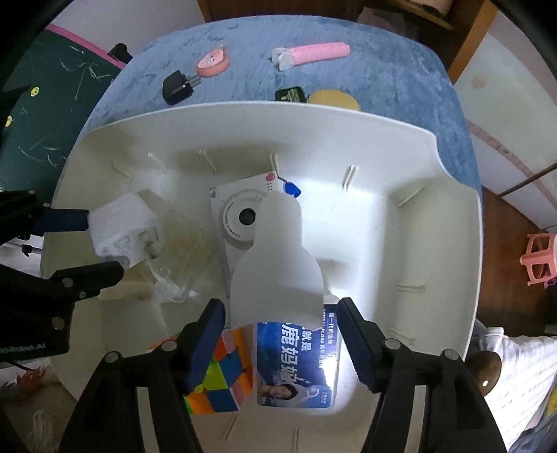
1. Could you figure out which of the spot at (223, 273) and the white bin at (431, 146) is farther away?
I'd go with the spot at (223, 273).
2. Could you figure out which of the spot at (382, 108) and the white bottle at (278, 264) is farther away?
I'd go with the spot at (382, 108).
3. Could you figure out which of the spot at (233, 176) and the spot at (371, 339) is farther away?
I'd go with the spot at (233, 176).
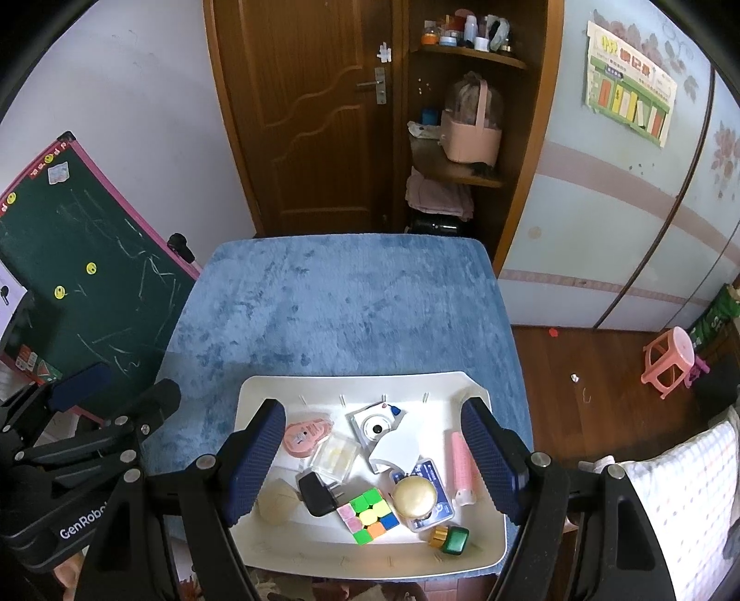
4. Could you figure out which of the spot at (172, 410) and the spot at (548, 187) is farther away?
I'd go with the spot at (548, 187).
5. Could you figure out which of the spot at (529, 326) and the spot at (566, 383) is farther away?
I'd go with the spot at (529, 326).
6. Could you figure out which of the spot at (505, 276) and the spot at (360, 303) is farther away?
I'd go with the spot at (505, 276).
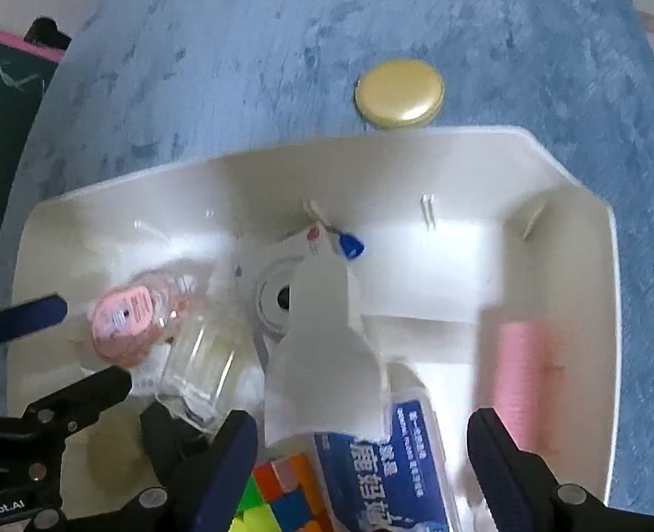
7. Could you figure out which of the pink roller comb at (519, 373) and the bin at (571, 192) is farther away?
I'd go with the pink roller comb.
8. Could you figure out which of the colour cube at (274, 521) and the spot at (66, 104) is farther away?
I'd go with the spot at (66, 104).
